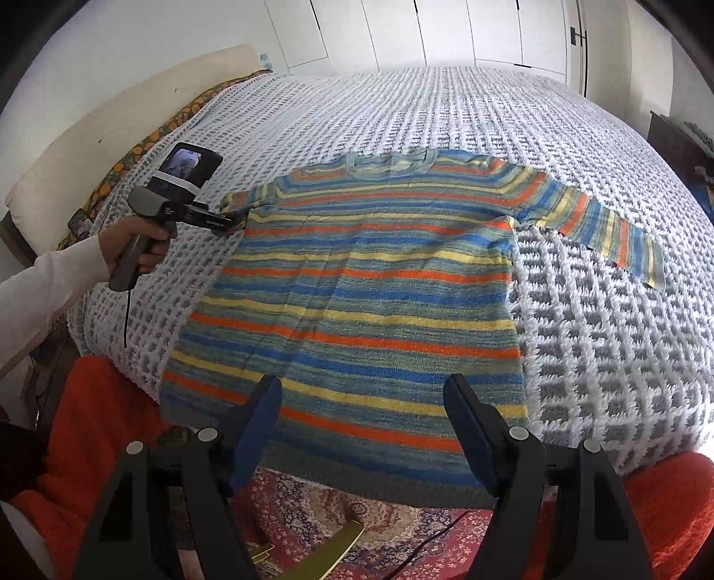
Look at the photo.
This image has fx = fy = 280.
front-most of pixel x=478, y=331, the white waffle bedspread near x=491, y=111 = pixel x=478, y=331
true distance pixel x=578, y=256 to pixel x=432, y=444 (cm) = 25.8
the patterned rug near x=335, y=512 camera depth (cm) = 51.5
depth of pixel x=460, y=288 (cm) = 24.2
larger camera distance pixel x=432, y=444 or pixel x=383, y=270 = pixel x=383, y=270
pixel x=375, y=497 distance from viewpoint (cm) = 16.5
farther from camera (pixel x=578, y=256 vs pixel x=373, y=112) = pixel x=373, y=112
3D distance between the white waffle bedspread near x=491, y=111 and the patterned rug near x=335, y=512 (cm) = 106.6
